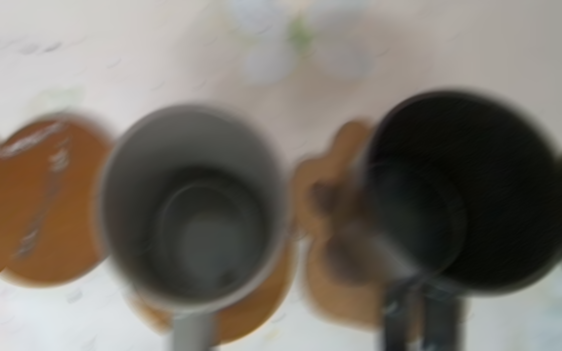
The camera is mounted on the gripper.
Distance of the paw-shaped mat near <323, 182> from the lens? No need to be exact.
0.32 m

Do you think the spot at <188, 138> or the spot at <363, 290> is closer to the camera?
the spot at <188, 138>

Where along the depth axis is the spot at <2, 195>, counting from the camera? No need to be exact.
0.29 m

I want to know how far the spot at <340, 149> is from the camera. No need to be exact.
0.33 m

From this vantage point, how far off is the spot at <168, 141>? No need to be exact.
0.23 m

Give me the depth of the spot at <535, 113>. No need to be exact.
0.35 m

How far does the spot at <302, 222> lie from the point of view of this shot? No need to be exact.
0.31 m

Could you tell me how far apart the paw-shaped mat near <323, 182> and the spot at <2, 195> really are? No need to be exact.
0.22 m

